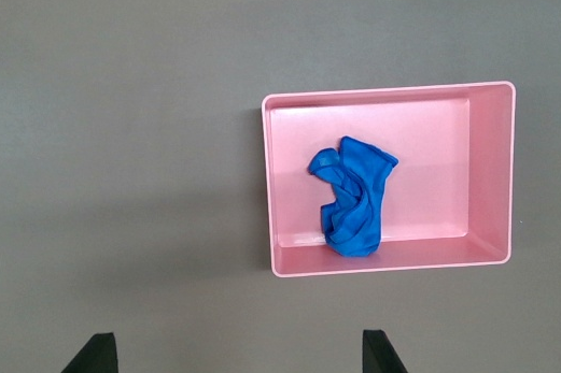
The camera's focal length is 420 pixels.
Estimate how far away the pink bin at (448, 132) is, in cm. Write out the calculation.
Actual span: about 33.5 cm
Edge pixels: (267, 186), (512, 172)
Span in the image = sqrt((512 - 267)^2 + (186 - 172)^2) = 245 px
Distance = focal length * actual span / span in the image = 420 * 33.5 / 245 = 57.4 cm
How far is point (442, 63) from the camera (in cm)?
60.8
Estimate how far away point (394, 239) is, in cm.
65.1
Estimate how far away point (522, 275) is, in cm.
65.7
